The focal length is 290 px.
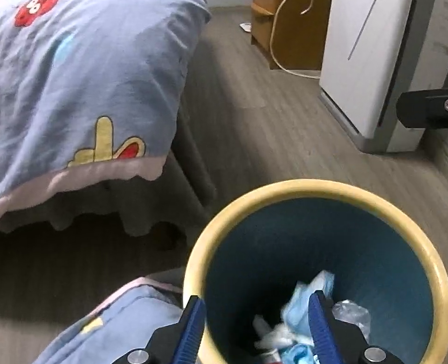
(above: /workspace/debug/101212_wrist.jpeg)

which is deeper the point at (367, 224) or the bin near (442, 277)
point at (367, 224)
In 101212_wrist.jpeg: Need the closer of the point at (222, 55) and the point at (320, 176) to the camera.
point at (320, 176)
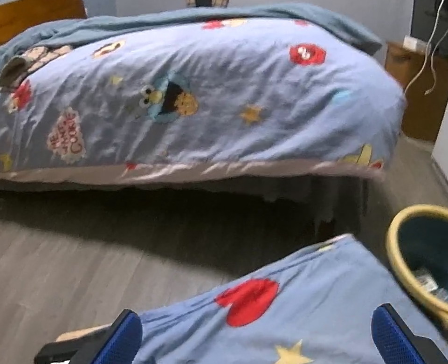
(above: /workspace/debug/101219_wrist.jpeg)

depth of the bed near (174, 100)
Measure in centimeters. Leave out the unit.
62.9
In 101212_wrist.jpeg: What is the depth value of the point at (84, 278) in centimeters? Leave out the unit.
52.8
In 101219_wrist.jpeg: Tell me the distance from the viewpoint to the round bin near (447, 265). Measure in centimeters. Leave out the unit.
47.1
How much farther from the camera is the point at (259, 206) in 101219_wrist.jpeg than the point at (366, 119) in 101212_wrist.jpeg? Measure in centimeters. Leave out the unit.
16.0
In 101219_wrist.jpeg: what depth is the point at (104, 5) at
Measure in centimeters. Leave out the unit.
259.0
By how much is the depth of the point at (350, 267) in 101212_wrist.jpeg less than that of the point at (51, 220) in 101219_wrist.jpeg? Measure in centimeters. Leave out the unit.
55.3
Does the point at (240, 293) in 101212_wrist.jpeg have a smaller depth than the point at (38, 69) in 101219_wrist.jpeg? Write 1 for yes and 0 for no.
1
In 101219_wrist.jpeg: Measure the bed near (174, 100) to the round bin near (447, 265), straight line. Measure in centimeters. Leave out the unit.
71.8
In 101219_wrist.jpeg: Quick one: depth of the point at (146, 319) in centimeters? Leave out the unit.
34.5
